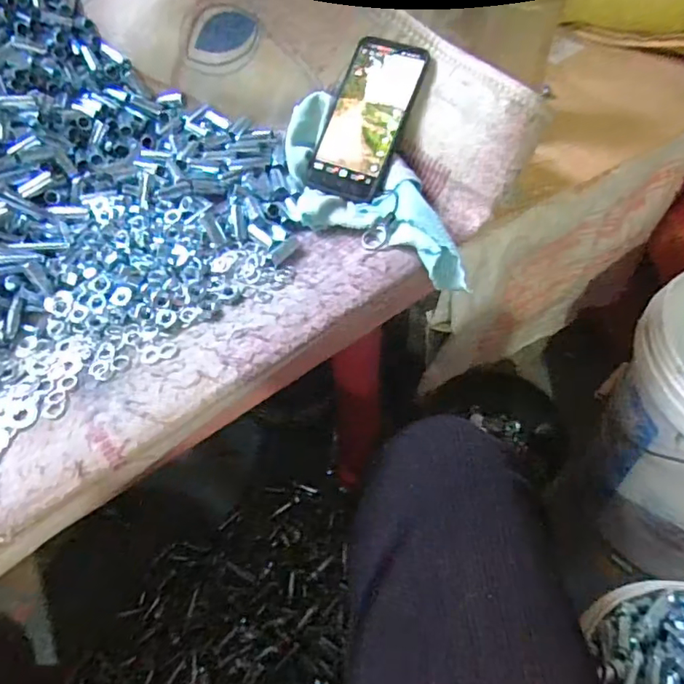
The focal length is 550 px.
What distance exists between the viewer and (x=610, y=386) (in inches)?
29.92

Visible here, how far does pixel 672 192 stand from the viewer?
76.0 centimetres

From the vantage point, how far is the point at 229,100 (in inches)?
23.23

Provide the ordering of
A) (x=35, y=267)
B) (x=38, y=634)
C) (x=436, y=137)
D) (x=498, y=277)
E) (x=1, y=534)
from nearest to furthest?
(x=1, y=534) < (x=35, y=267) < (x=436, y=137) < (x=498, y=277) < (x=38, y=634)

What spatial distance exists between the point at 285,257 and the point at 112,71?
0.303 meters

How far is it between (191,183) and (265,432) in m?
0.479

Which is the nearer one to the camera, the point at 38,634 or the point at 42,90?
the point at 42,90

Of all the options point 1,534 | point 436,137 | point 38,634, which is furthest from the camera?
point 38,634

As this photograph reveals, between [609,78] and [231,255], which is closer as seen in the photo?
[231,255]

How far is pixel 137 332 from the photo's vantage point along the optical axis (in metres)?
0.444

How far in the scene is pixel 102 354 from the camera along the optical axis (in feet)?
1.415

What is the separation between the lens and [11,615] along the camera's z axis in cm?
74.4

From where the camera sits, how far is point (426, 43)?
52.3 centimetres

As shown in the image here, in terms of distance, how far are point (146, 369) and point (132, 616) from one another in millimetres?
494

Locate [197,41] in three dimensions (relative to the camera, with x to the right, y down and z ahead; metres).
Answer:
(-0.146, -0.303, 0.554)

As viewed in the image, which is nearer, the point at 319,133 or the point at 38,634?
the point at 319,133

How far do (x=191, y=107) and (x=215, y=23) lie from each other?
9.3cm

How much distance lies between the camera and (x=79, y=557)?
792 mm

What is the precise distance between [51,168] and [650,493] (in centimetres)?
76.7

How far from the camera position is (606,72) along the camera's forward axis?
768 millimetres

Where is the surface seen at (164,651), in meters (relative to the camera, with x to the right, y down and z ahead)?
(-0.221, 0.385, 0.681)

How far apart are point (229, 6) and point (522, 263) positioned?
1.359 ft

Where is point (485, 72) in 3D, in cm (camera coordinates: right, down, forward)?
(12.8, -24.1, 49.0)
